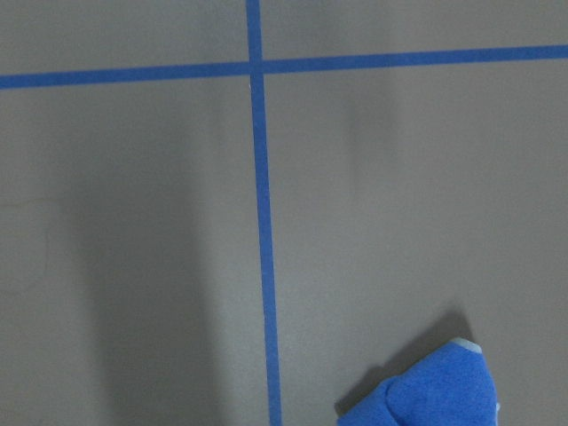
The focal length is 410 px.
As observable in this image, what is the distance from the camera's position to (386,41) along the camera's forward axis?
30.7cm

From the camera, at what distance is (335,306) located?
0.327 m

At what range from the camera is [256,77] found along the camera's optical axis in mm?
307

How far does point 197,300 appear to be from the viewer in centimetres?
32.3

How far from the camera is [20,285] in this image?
318 mm

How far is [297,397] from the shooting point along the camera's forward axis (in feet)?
1.095

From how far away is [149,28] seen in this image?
302 millimetres

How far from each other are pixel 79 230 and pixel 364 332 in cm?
23.7

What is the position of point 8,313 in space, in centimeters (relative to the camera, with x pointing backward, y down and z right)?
(-32.0, 8.0, -21.7)

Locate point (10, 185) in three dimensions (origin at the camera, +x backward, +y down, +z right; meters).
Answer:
(-0.310, -0.020, -0.208)

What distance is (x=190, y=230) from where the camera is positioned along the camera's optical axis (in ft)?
1.042

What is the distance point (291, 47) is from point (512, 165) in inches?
7.61

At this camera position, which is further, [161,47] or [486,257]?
[486,257]

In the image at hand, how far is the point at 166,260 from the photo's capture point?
1.048 feet

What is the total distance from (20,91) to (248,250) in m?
0.206

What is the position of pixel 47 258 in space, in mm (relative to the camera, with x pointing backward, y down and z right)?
(-317, 36, -184)

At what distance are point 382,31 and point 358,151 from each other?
0.296ft

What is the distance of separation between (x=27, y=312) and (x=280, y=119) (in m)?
0.249

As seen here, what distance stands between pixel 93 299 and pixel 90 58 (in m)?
0.183
